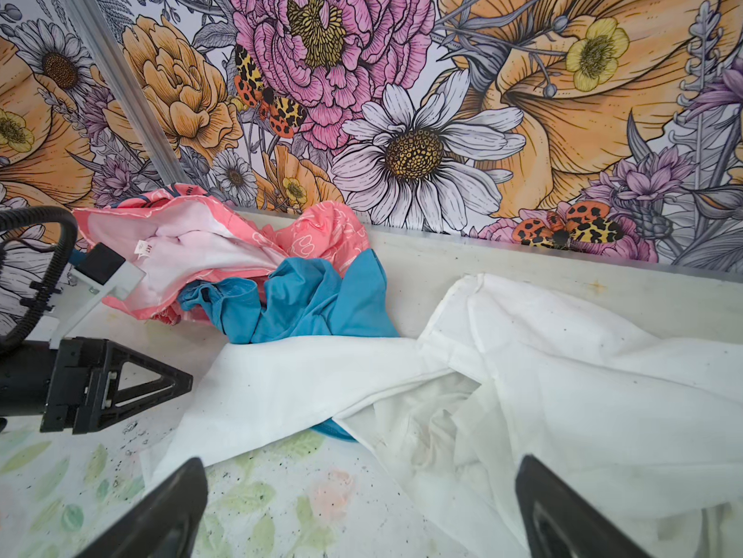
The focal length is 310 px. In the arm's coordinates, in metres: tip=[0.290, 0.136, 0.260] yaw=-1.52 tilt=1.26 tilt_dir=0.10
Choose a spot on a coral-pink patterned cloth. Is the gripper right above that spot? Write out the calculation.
Coral-pink patterned cloth: at (197, 241)
Spot straight below the gripper: below the image
Error right in the image: about -0.248 m
Error up in the image: about 0.336 m
Image right, in the arm's axes = (cos(yaw), sin(yaw)) = (cos(-1.52), sin(-1.52)) = (0.051, -0.999)
Image up, in the arm's axes = (-sin(yaw), cos(yaw)) = (0.999, 0.051)
Move = error right * image right + error up * image up = -0.248 * (0.051, -0.999) + 0.336 * (0.999, 0.051) = (0.323, 0.265) m
Target = tip + move = (0.290, 0.136) + (0.323, 0.265) = (0.613, 0.401) m
Length of the move = sqrt(0.323^2 + 0.265^2) = 0.418 m
Lined up (within 0.02 m)? 0.418 >= 0.02, so no
